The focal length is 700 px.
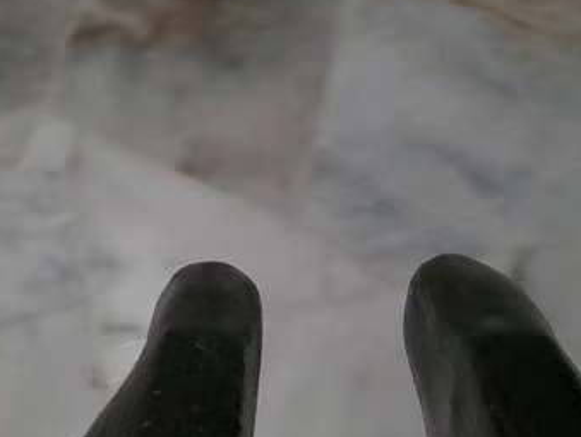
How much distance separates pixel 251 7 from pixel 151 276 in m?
0.353

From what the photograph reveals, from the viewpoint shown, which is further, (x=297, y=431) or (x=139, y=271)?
(x=139, y=271)

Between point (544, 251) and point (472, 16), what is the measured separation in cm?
29.8

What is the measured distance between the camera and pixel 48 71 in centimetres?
83.6

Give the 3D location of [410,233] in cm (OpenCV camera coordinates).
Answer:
(12.6, 1.8, 74.0)

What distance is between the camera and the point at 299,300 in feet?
2.323

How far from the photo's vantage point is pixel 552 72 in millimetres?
828

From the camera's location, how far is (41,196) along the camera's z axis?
2.554 ft

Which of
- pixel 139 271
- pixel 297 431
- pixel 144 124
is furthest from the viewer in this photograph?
pixel 144 124

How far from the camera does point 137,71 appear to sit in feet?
2.730

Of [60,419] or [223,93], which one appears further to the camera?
[223,93]

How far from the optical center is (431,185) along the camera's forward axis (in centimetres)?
76.8

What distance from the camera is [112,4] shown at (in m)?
0.863

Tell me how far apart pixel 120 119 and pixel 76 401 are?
322 mm

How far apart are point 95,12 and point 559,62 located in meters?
0.556

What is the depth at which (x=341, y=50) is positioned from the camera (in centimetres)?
83.5

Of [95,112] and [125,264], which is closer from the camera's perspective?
[125,264]

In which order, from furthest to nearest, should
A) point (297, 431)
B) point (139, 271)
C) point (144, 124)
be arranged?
point (144, 124) > point (139, 271) > point (297, 431)

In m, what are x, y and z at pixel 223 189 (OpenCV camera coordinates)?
(-0.072, -0.030, 0.770)

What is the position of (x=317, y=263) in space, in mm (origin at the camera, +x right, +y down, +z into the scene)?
(29, 47, 726)

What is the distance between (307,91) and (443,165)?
0.176m

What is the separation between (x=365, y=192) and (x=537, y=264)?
19.7cm

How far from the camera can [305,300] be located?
70.8 centimetres
